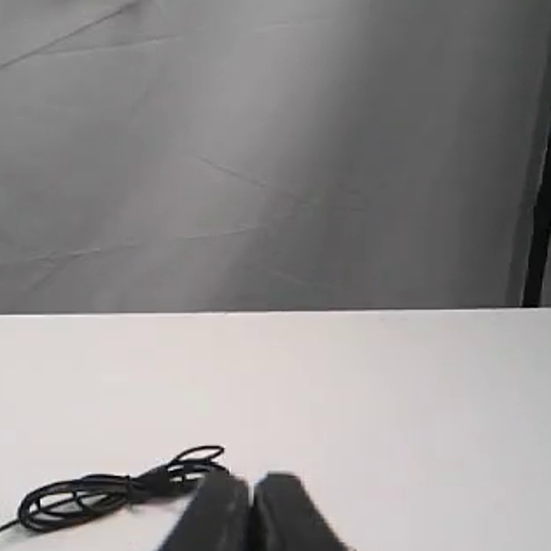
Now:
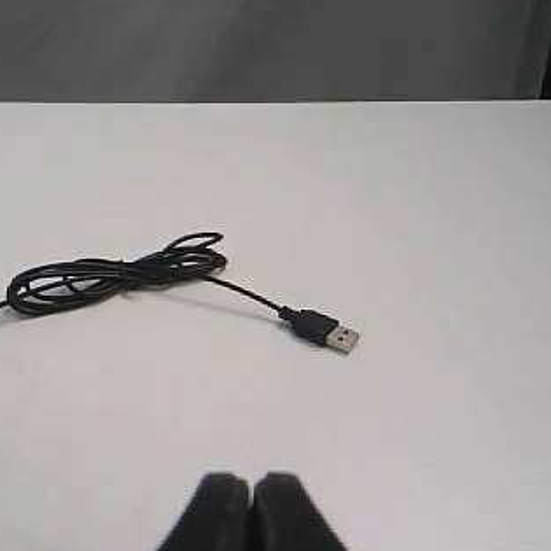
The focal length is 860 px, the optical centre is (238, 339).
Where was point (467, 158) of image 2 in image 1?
[453, 366]
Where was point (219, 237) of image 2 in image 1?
[221, 449]
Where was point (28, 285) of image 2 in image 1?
[39, 503]
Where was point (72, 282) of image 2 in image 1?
[81, 498]
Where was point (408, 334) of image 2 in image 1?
[402, 548]
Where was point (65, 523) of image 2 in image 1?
out of view
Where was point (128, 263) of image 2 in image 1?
[134, 477]
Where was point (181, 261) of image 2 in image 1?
[185, 474]
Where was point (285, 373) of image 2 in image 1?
out of view
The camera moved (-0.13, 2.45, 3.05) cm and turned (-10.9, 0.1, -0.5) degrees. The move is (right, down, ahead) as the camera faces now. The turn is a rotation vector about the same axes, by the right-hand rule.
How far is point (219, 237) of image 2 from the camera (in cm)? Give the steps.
In image 1: (221, 449)
Lens distortion: small
With the camera's turn undone = (221, 449) rotated by (10.9, -0.1, 0.5) degrees = (219, 285)
Shift in y = 285 - 237 = 48 px
Pixels from centre = 285 - 339 = -54 px
Depth = (focal length × move down - pixels from centre × move ahead) / shift = (860 × 2.45 - (-54) × 3.05) / 48 = (2107 - (-164.7)) / 48 = 2271.7 / 48 = 47.3 cm
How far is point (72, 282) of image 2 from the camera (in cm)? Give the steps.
In image 1: (81, 498)
Lens distortion: small
With the camera's turn undone = (81, 498) rotated by (10.9, -0.1, 0.5) degrees = (81, 331)
Shift in y = 331 - 282 = 49 px
Pixels from centre = 331 - 339 = -8 px
Depth = (focal length × move down - pixels from centre × move ahead) / shift = (860 × 2.45 - (-8) × 3.05) / 49 = (2107 - (-24.4)) / 49 = 2131.4 / 49 = 43.5 cm
